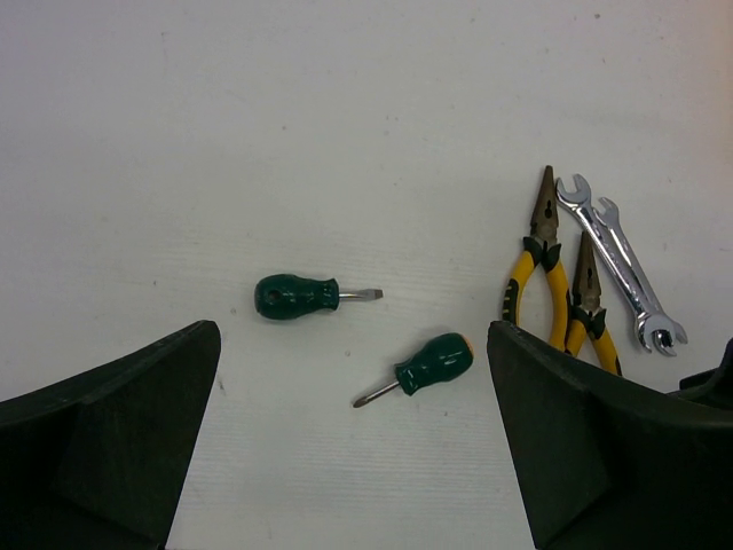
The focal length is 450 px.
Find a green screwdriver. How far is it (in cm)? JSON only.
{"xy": [443, 358], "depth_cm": 32.3}
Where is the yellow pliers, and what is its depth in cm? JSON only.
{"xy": [541, 245], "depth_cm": 36.8}
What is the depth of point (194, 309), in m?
0.329
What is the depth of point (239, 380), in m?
0.327
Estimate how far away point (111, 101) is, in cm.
34.2
